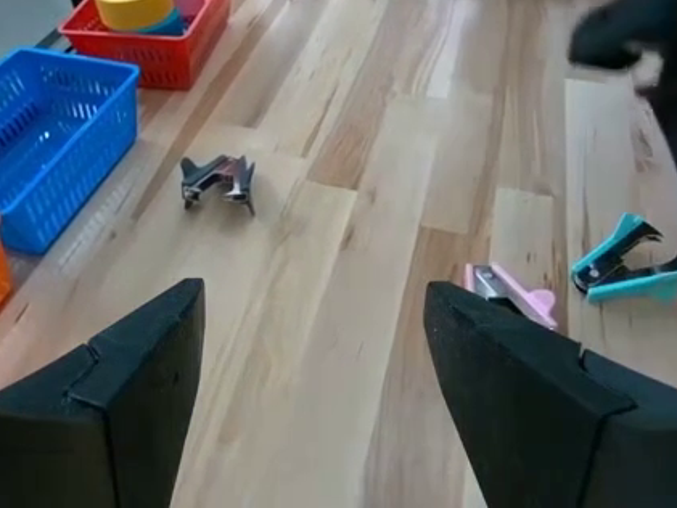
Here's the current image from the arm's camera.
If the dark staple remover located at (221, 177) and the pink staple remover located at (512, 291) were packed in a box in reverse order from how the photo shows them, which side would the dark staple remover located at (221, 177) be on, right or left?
right
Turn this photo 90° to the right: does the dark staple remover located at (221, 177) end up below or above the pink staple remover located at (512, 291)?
above
